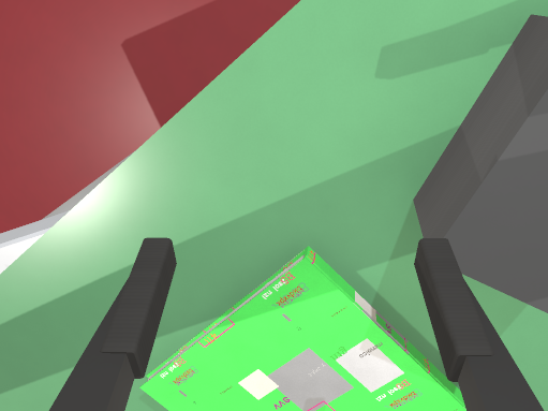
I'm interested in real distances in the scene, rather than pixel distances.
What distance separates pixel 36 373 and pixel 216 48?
2.799 ft

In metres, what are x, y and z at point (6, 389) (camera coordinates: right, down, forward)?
(-0.189, 0.130, 0.335)

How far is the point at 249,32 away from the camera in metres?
1.014

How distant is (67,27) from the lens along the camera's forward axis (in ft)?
3.518

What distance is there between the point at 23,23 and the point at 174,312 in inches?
42.14

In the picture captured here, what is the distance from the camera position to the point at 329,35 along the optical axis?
20.2 centimetres

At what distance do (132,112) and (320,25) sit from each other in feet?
3.315

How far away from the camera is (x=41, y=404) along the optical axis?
13.22 inches

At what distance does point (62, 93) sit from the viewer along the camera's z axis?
114.2 cm

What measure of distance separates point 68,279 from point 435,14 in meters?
0.245

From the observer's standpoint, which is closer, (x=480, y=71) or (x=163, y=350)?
(x=480, y=71)

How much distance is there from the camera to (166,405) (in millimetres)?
300

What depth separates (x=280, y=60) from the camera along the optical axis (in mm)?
210

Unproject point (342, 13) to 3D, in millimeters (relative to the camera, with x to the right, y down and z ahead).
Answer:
(29, -81, 198)

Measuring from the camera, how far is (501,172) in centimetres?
16.0
